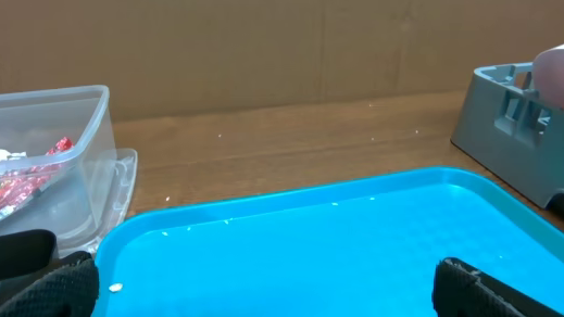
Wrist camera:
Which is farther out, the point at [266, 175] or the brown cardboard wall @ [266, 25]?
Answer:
brown cardboard wall @ [266, 25]
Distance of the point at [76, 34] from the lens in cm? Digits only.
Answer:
51.6
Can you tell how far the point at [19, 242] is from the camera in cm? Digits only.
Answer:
29.2
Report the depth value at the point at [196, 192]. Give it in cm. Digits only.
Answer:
41.4
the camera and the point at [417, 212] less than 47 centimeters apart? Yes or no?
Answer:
Yes.
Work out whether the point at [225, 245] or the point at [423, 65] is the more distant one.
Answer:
point at [423, 65]
